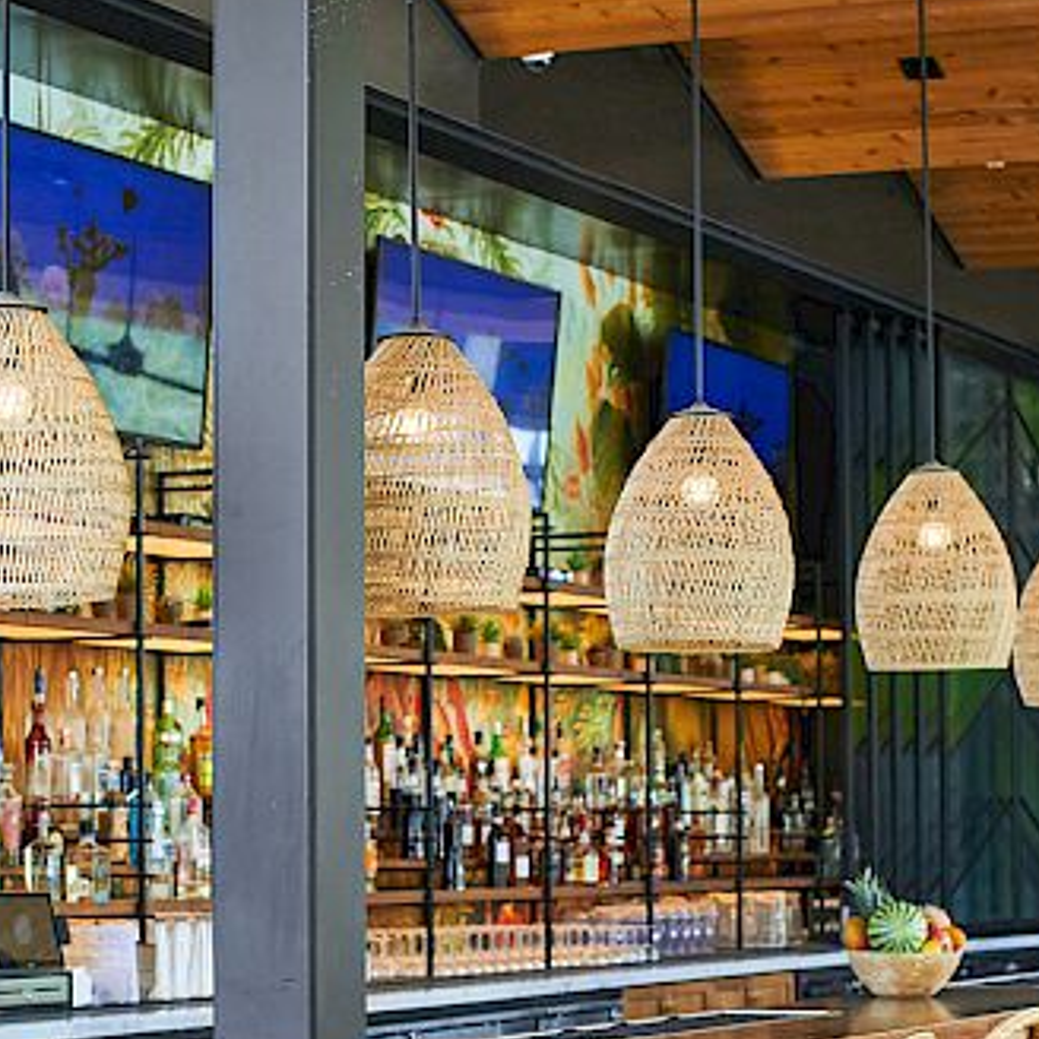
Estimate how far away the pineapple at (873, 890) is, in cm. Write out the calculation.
Edge pixels: (854, 874), (880, 912)
True size ≈ 11.2 cm
Size in the image = √((880 − 854)² + (912 − 874)²) = 46 px
Focal length ≈ 3080 px
Depth = focal length × true size / size in the image = 3080 × 11.2 / 46 = 749.9 cm
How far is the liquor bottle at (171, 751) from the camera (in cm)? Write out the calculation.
Edge pixels: (172, 701), (166, 790)
True size ≈ 24.4 cm
Size in the image = √((172 − 166)² + (790 − 701)²) = 89 px
Depth = focal length × true size / size in the image = 3080 × 24.4 / 89 = 844.4 cm
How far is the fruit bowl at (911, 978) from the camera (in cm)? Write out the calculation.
Edge pixels: (849, 965), (959, 966)
True size ≈ 26.0 cm
Size in the image = √((959 − 849)² + (966 − 965)²) = 110 px
Depth = focal length × true size / size in the image = 3080 × 26.0 / 110 = 728.0 cm
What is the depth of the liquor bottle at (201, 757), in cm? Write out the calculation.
Edge pixels: (204, 698), (204, 804)
True size ≈ 29.6 cm
Size in the image = 804 − 698 = 106 px
Depth = focal length × true size / size in the image = 3080 × 29.6 / 106 = 860.1 cm
